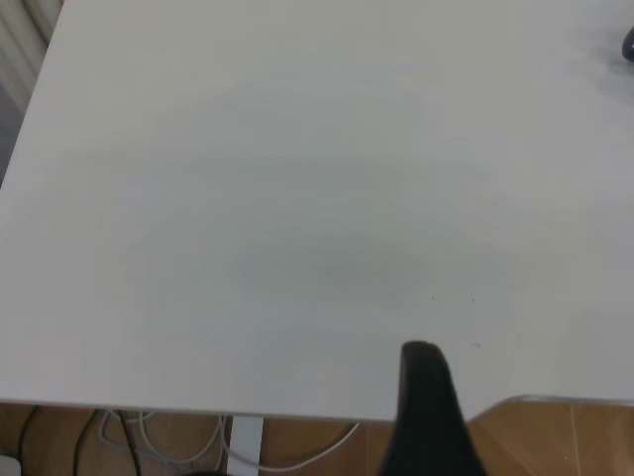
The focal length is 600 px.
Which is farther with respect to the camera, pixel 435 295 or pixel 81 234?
pixel 81 234

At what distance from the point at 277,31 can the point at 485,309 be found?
35.1 cm

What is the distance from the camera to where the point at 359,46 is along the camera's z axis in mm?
615

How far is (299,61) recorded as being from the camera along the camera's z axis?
60.8cm

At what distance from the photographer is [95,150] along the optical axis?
571mm

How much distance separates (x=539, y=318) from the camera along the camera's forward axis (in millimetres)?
490

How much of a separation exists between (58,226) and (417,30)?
15.52 inches

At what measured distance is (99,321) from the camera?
0.499 meters

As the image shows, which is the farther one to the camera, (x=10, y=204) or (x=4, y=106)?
(x=4, y=106)

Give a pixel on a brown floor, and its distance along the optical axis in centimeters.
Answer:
(554, 442), 137.3 centimeters

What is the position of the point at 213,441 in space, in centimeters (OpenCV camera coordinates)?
(-25.8, 46.0, 142.7)

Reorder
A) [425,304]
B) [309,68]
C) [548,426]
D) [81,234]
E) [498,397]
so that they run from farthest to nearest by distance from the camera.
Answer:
[548,426] > [309,68] > [81,234] > [425,304] > [498,397]

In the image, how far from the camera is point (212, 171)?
557 mm

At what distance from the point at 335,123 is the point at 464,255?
17.6 cm

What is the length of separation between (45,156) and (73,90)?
3.03 inches

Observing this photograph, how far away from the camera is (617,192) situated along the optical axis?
0.535m

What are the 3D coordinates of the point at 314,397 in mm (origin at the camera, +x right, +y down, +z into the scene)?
(-7, 117, 469)

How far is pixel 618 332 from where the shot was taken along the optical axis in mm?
484
